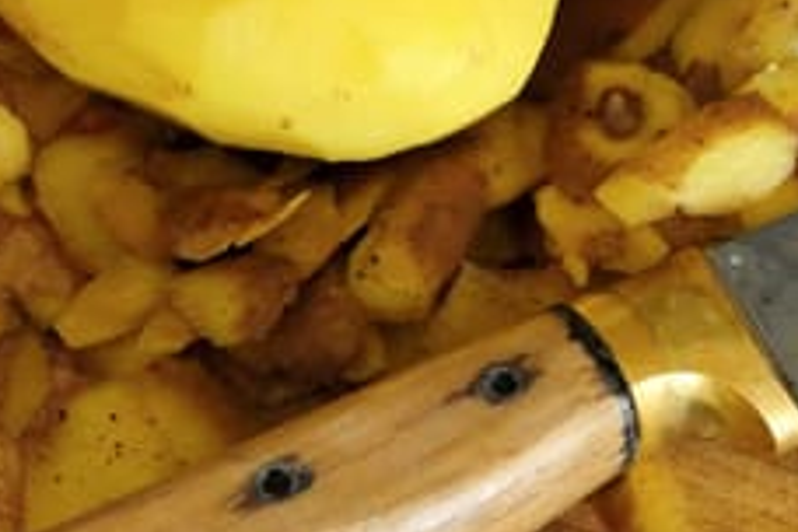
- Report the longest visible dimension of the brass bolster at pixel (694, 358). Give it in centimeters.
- I make the brass bolster at pixel (694, 358) about 3.3 cm.
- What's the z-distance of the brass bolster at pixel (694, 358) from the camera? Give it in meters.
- 0.450 m or so.
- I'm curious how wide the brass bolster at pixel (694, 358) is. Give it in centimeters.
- Probably around 2.1 cm.
